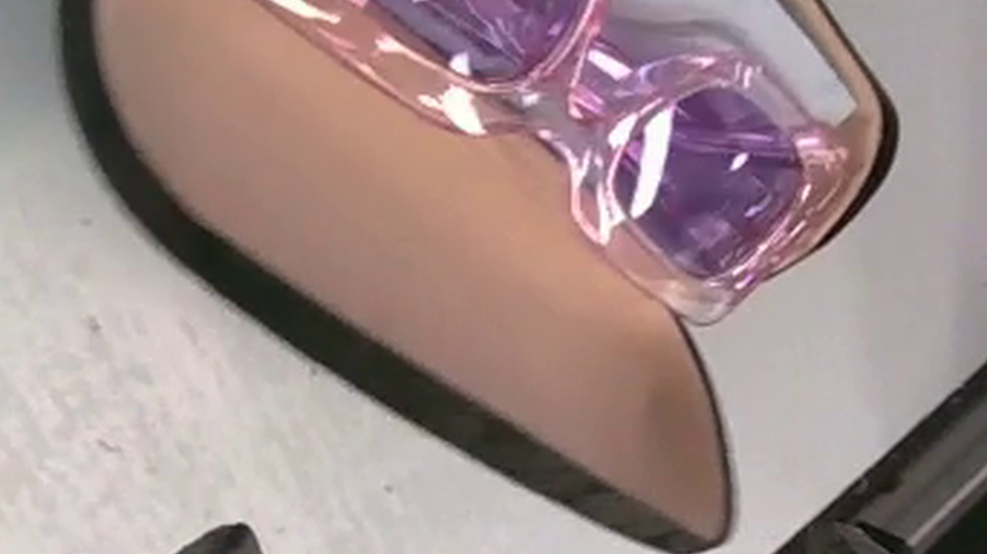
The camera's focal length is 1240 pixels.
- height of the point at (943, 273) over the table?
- 0.0 inches
